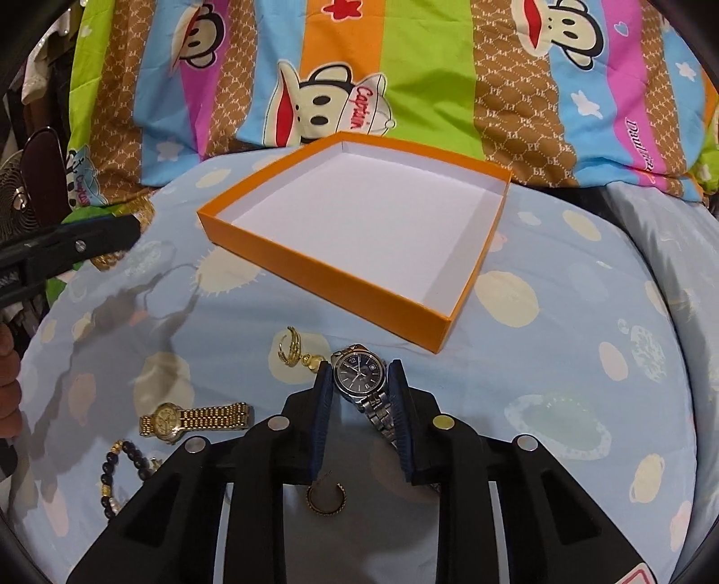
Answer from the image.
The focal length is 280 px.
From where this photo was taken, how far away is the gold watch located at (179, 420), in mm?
115
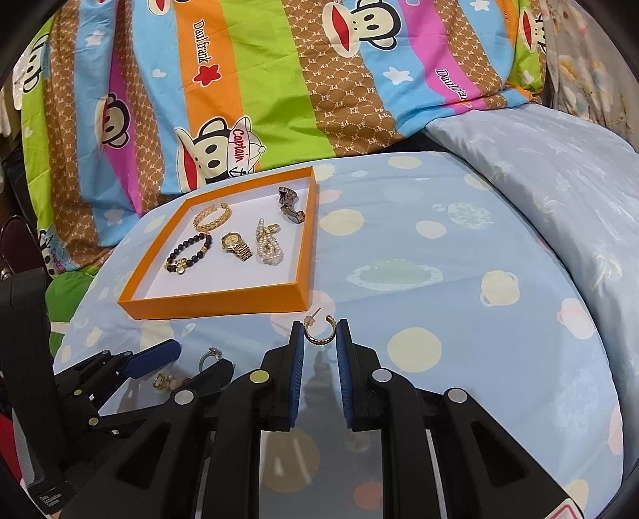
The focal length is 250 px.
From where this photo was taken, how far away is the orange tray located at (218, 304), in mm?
181
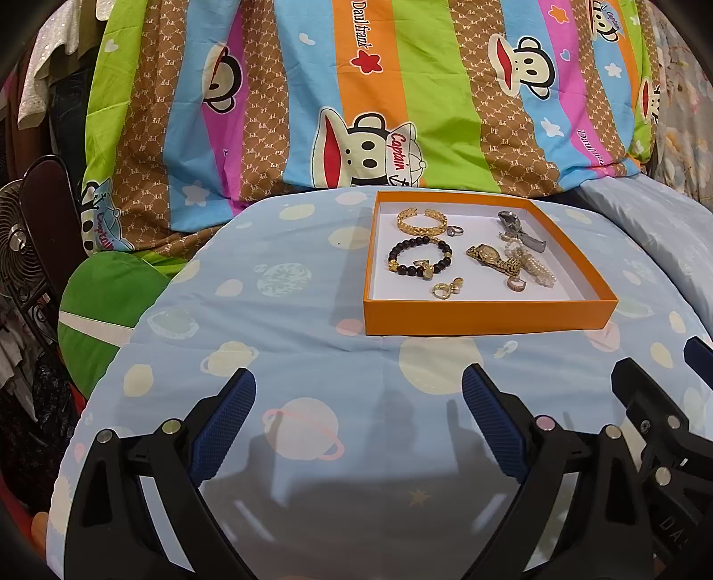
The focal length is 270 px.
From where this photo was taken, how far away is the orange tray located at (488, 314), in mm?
164
